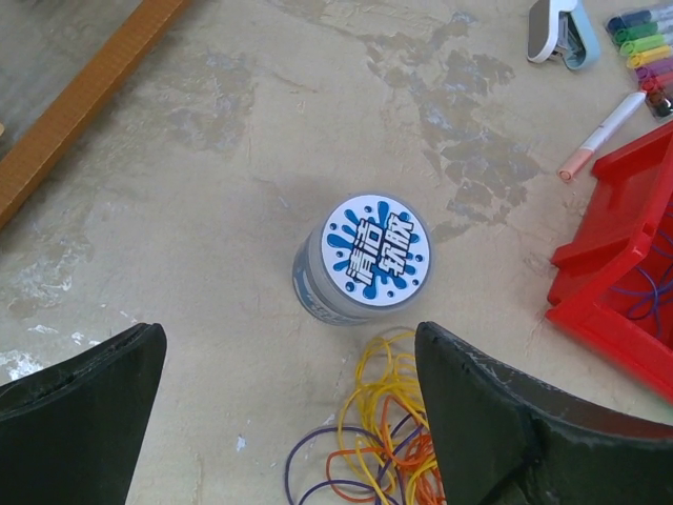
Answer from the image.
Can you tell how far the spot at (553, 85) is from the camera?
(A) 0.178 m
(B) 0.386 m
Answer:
(B)
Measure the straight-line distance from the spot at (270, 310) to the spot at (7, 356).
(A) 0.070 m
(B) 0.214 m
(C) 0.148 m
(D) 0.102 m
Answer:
(C)
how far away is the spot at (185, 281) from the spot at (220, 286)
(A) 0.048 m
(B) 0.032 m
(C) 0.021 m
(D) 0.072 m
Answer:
(C)
